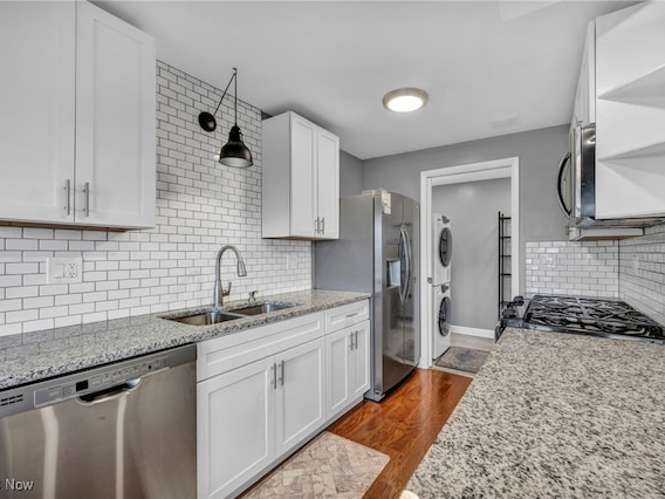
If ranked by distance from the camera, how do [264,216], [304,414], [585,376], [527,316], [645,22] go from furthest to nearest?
[264,216] > [304,414] > [527,316] > [645,22] > [585,376]

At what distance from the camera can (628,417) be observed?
2.35 feet

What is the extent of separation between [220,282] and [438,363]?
8.57 ft

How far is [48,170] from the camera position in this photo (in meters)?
1.33

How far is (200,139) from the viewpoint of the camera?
7.29 ft

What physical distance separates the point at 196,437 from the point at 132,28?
1931 millimetres

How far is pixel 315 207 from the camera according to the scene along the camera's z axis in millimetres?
2676

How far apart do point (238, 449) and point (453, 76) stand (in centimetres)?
253

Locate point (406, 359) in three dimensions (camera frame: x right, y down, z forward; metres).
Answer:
(0.73, 1.07, 3.14)

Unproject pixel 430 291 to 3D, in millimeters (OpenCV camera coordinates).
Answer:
(1073, 454, 3499)

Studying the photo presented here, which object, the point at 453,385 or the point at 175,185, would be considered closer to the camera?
the point at 175,185

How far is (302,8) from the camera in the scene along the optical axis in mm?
1549

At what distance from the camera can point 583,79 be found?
1.63 m

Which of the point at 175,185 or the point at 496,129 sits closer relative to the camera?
the point at 175,185

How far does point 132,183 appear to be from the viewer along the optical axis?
5.22 ft

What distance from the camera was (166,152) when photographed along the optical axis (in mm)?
2034

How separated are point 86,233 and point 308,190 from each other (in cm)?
147

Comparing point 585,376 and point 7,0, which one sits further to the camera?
point 7,0

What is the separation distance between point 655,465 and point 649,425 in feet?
0.57

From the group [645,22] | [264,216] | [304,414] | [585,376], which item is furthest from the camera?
[264,216]

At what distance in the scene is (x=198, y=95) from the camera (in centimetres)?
221

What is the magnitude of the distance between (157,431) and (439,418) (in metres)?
1.98

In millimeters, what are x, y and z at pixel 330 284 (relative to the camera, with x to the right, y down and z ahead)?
(-11, 320, 3004)
